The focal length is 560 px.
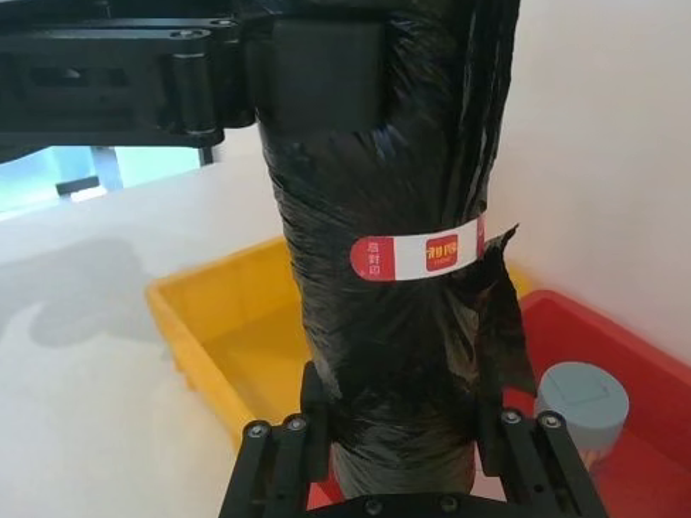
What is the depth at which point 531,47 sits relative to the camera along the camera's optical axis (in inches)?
14.84

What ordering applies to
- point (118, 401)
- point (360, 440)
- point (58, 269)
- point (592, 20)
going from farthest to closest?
1. point (58, 269)
2. point (118, 401)
3. point (592, 20)
4. point (360, 440)

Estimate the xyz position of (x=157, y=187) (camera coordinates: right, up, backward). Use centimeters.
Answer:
(-22.7, 8.7, -68.9)

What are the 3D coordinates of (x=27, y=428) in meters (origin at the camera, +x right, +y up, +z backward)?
(-0.222, -0.119, -0.401)

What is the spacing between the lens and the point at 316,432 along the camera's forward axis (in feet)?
0.482

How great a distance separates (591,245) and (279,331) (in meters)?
0.257

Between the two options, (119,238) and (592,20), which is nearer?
(592,20)

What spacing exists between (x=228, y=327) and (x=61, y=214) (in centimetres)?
29.5

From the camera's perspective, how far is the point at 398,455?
146 millimetres

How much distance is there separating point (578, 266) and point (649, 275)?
0.174 ft

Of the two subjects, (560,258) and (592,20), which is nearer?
(592,20)

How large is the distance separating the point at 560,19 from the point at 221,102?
322 millimetres

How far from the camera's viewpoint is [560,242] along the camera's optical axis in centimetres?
41.3

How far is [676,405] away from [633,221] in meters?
0.122

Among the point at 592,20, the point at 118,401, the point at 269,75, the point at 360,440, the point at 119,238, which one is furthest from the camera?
the point at 119,238

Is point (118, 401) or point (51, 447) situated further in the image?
point (118, 401)

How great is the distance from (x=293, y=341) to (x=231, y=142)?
1.493 feet

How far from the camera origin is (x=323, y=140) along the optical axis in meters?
0.103

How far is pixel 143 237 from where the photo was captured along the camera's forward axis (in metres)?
0.600

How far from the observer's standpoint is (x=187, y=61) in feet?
0.331

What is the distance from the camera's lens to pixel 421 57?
0.303 ft

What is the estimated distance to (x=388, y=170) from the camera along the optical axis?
104 millimetres

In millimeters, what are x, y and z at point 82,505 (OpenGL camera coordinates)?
(-162, -153, -352)
